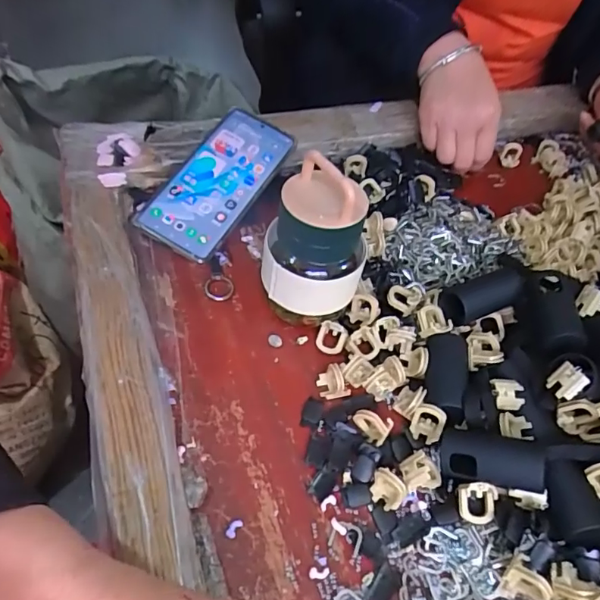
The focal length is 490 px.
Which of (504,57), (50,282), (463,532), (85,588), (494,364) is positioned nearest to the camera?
(85,588)

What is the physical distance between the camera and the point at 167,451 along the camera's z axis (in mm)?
313

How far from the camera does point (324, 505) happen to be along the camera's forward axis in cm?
31.5

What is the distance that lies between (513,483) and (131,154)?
43.5cm

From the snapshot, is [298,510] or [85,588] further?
[298,510]

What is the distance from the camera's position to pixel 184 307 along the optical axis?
402mm

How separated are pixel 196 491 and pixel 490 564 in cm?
18.5

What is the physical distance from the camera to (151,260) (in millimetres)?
429

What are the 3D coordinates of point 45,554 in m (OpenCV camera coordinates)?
(-0.109, 0.109, 0.212)

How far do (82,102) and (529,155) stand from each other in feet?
2.23

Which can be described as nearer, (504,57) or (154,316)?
(154,316)

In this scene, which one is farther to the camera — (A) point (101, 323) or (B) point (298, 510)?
(A) point (101, 323)

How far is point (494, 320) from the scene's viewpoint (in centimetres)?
39.1

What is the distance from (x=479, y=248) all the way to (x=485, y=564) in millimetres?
258

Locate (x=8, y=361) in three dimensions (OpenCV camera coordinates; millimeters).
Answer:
(-453, 96, 769)

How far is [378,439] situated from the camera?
0.34 meters

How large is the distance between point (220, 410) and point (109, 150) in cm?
29.1

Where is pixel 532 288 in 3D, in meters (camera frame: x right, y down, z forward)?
(0.182, -0.009, 0.387)

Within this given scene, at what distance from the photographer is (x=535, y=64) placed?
680 millimetres

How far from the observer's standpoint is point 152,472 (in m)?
0.30

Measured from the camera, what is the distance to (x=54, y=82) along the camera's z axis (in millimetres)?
806

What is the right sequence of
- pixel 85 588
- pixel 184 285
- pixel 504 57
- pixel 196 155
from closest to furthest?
pixel 85 588
pixel 184 285
pixel 196 155
pixel 504 57

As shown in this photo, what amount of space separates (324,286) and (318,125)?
24.1cm
